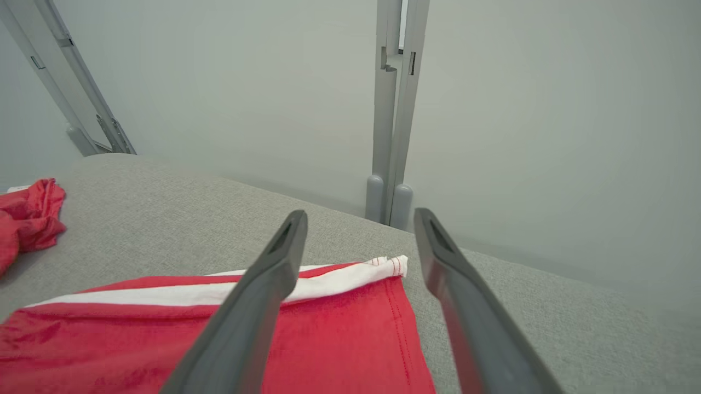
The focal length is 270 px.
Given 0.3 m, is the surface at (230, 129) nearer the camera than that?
No
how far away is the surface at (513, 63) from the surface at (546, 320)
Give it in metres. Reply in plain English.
About 0.341 m apart.
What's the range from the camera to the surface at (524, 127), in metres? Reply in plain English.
Looks like 0.425 m.
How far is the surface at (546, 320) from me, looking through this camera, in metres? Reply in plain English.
It's 0.252 m away.
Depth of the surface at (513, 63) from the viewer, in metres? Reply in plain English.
I'd say 0.383 m.
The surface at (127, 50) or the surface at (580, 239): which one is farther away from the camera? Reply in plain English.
My answer is the surface at (127, 50).
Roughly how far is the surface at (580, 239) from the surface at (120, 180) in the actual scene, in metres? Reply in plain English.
I'd say 0.801 m.
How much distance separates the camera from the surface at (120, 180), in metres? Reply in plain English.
About 0.409 m from the camera.
